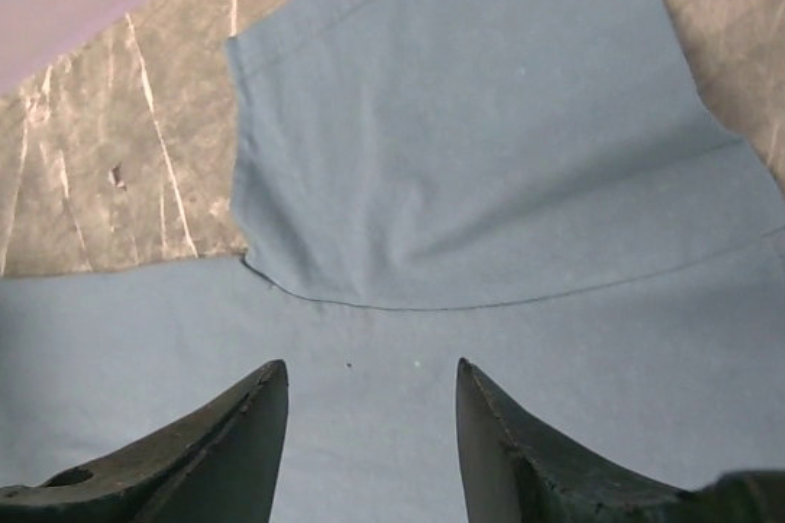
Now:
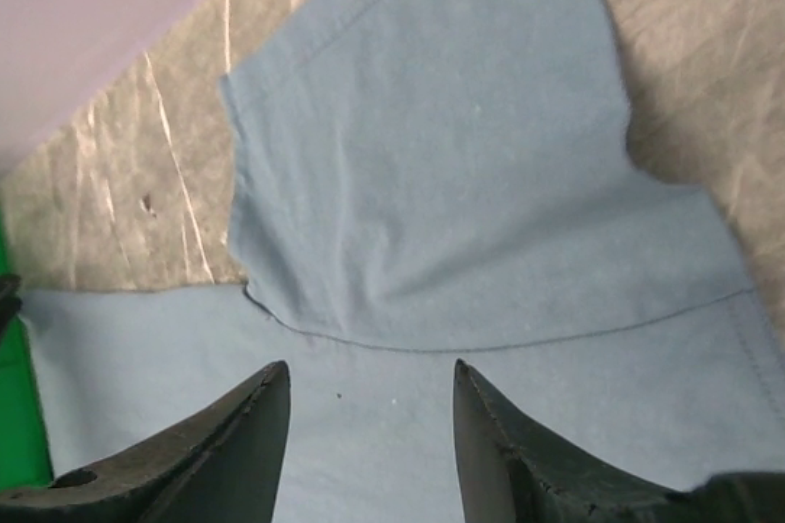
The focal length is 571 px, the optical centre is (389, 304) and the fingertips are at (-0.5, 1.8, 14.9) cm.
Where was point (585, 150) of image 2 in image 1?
[639, 103]
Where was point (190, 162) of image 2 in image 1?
[177, 130]
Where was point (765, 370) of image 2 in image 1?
out of view
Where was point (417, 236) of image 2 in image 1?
[455, 193]
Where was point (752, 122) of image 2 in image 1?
out of view
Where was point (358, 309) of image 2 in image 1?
[379, 272]
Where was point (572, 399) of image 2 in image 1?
[613, 343]
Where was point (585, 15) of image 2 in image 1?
out of view
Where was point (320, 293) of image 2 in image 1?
[334, 258]
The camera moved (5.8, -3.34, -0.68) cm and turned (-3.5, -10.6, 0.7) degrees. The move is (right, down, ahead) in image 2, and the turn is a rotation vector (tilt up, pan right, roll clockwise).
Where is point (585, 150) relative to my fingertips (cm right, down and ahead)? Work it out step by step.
Match in image 1: (639, 103)
Lens distortion: small
Without the rotation = (639, 103) rotated by (3.5, 10.6, -0.7) degrees = (783, 34)
Disparity in x = 783 - 585 = 198 px
Pixels from centre = 783 - 389 = 394 px
Depth = (focal length · move right - pixels from centre · move ahead) / disparity = (571 · 5.8 - 394 · (-0.68)) / 198 = (3311.8 - (-267.92)) / 198 = 3579.72 / 198 = 18.1 cm
Right of the camera = (x - centre x) · depth / focal length = (585 - 389) · 18.1 / 571 = 6.2 cm
Down from the camera = (y - centre y) · depth / focal length = (150 - 304) · 18.1 / 571 = -4.9 cm
Offset = (right, down, depth) - fingertips = (6.2, -4.9, 18.1) - (-0.5, 1.8, 14.9) = (6.7, -6.7, 3.2) cm
Between the fingers? no
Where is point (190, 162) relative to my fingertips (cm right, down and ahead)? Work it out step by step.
Match in image 1: (177, 130)
Lens distortion: small
Without the rotation = (177, 130) rotated by (3.5, 10.6, -0.7) degrees = (286, 103)
Disparity in x = 286 - 190 = 96 px
Pixels from centre = 286 - 389 = -103 px
Depth = (focal length · move right - pixels from centre · move ahead) / disparity = (571 · 5.8 - (-103) · (-0.68)) / 96 = (3311.8 - 70.04) / 96 = 3241.76 / 96 = 33.8 cm
Right of the camera = (x - centre x) · depth / focal length = (190 - 389) · 33.8 / 571 = -11.8 cm
Down from the camera = (y - centre y) · depth / focal length = (162 - 304) · 33.8 / 571 = -8.4 cm
Offset = (right, down, depth) - fingertips = (-11.8, -8.4, 33.8) - (-0.5, 1.8, 14.9) = (-11.3, -10.2, 18.9) cm
Between the fingers? no
